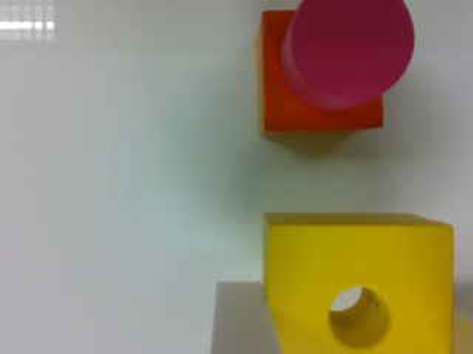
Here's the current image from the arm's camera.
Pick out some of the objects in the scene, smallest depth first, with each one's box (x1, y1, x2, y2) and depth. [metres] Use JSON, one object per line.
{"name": "pink cylinder", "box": [281, 0, 415, 111], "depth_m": 0.128}
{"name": "red block", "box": [257, 10, 383, 136], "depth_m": 0.154}

